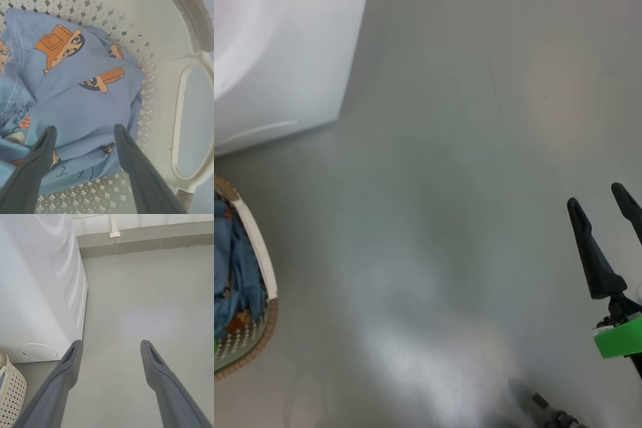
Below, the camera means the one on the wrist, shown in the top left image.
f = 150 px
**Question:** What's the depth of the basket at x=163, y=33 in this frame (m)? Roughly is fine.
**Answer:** Estimated at 0.11m.

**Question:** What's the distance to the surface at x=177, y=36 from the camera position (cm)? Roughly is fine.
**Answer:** Around 11cm.

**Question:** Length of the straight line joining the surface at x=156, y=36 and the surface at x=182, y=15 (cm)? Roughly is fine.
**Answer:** I'd say 2cm.

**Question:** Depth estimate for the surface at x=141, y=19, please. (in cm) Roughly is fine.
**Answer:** It's roughly 12cm from the lens.

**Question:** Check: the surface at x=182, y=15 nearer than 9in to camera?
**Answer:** yep

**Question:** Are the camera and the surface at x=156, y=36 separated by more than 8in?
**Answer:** nope

